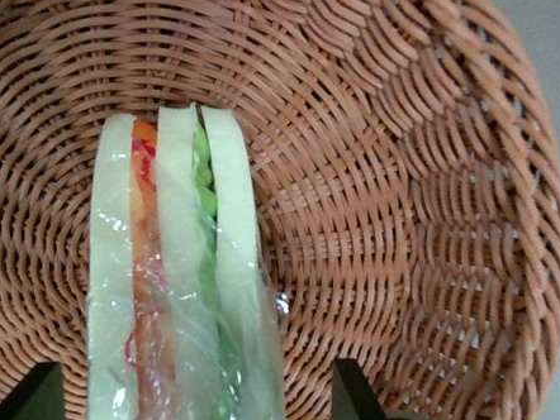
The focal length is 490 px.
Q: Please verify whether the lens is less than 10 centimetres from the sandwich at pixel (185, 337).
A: no
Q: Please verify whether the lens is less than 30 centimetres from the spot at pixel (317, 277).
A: yes
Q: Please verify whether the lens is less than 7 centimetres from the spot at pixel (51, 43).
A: no
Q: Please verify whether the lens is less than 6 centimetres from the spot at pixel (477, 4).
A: no
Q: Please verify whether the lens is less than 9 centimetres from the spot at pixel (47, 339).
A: no
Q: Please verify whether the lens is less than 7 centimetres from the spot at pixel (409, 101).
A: no
